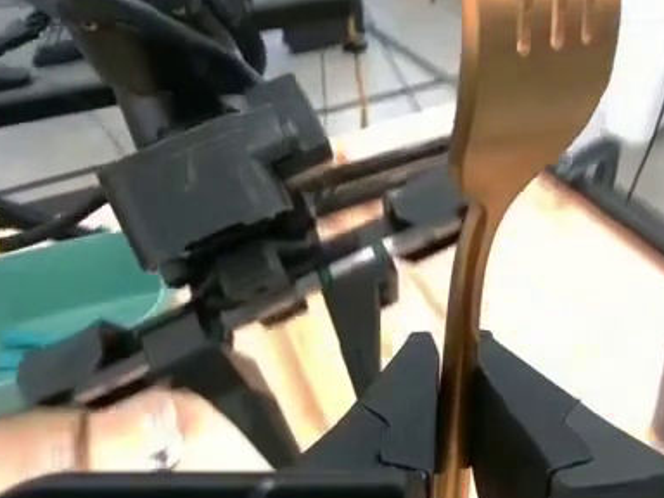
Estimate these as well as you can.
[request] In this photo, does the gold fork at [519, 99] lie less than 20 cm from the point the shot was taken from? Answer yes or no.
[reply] yes
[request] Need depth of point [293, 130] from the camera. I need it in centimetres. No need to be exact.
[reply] 18
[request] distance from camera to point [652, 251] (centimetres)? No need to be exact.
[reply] 57
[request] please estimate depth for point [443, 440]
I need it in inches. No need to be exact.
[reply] 4
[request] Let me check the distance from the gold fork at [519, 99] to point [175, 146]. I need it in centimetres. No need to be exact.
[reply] 12
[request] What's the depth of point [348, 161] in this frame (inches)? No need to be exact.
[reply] 30
